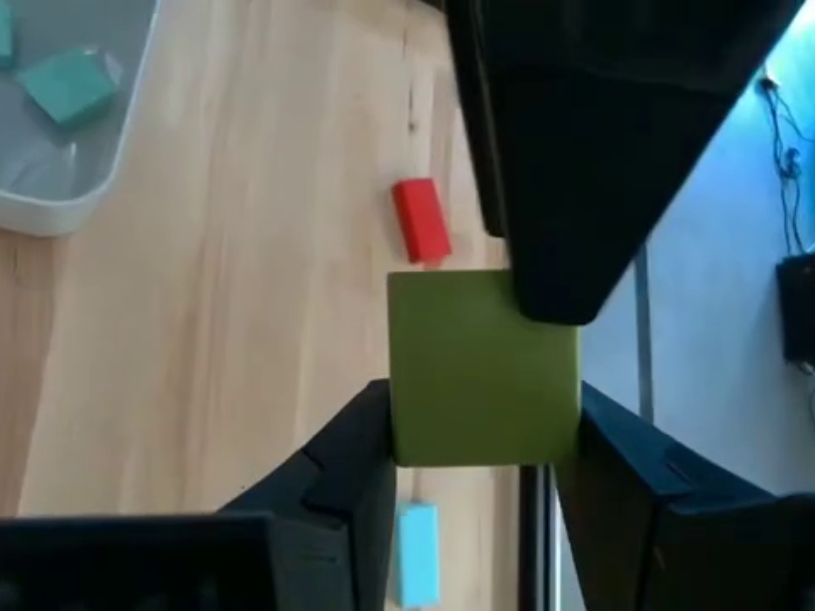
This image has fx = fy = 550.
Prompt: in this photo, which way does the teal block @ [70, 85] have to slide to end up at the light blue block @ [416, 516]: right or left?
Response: right

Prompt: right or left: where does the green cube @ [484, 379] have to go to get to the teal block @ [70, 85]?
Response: left

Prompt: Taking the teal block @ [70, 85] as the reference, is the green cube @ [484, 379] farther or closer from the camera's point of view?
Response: closer

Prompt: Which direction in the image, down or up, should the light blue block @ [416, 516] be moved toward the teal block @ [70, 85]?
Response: up

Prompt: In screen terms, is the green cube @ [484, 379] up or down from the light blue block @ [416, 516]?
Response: up

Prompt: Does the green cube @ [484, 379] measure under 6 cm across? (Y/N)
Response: Y

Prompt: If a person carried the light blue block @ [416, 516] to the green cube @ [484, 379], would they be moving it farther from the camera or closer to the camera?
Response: closer

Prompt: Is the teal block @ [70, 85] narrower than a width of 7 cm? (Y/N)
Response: Y

